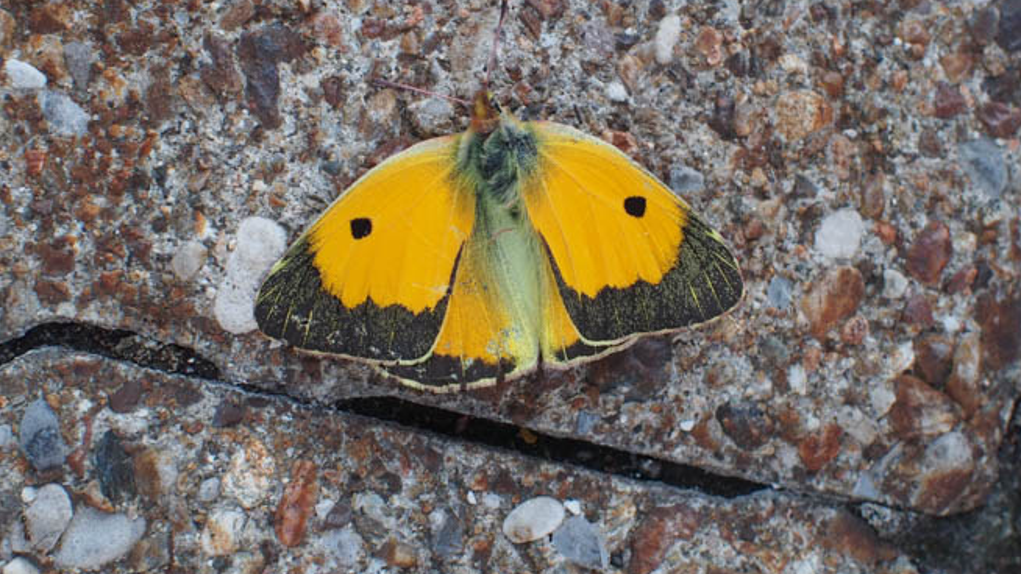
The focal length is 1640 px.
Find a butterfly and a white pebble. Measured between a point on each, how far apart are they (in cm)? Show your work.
Butterfly: pixel (498, 259), depth ≈ 17.0 cm
White pebble: pixel (247, 272), depth ≈ 17.3 cm
Offset across the image ≈ 2.7 cm
Depth offset = 17.3 - 17.0 = 0.3 cm
Distance = √(offset across the image² + depth offset²) = √(2.7² + 0.3²) = 2.7 cm
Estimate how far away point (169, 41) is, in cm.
17.4
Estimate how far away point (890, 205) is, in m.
0.189
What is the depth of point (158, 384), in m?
0.172
